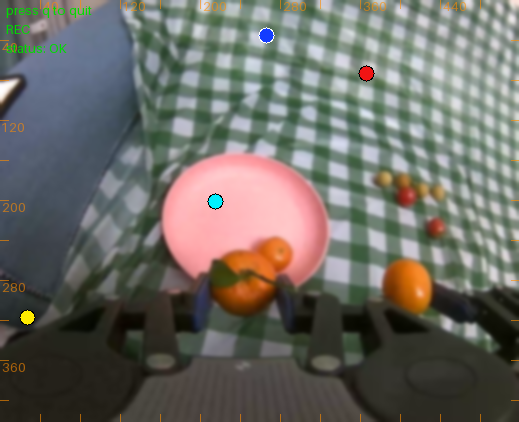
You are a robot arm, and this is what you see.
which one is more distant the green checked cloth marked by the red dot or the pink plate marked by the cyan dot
the green checked cloth
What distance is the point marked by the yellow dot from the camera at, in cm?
17.0 cm
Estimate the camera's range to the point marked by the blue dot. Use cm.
48.6 cm
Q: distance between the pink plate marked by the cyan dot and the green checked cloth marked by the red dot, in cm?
43.8 cm
